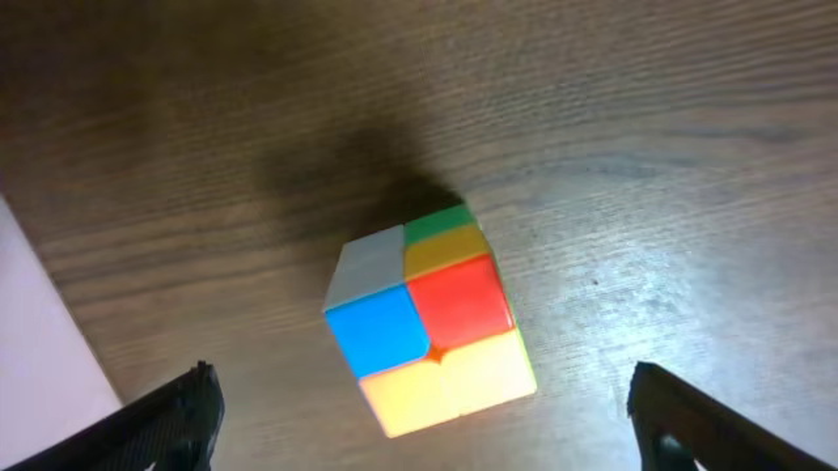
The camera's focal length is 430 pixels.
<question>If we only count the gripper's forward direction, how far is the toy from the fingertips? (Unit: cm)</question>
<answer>2.8</answer>
